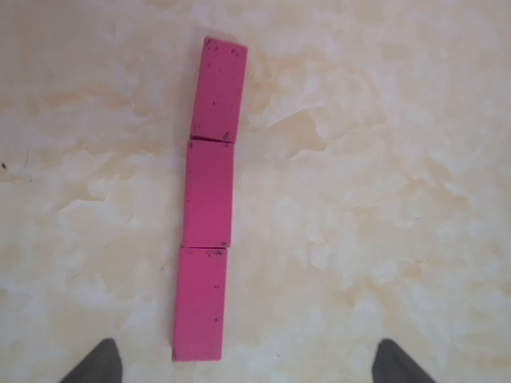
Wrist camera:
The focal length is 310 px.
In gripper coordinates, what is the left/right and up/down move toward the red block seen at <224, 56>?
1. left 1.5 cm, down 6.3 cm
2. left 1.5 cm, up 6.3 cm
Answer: 2
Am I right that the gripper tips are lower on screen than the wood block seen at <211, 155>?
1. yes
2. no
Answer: 1
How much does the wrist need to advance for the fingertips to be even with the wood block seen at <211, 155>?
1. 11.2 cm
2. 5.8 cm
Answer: 1
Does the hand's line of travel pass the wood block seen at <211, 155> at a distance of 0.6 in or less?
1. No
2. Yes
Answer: 1
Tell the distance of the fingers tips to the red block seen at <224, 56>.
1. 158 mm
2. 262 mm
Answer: 1
